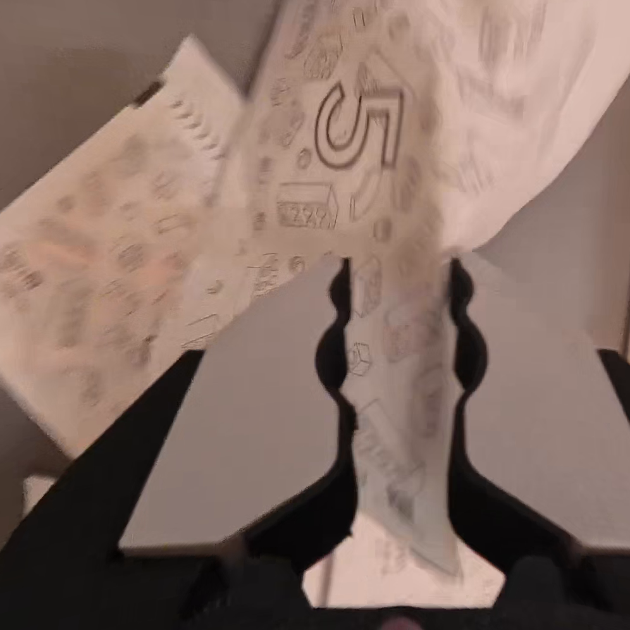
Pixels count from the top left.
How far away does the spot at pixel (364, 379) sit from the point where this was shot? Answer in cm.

about 14.7 cm

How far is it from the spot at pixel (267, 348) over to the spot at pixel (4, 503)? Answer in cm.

about 26.8 cm

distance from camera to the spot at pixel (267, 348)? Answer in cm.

about 9.8 cm

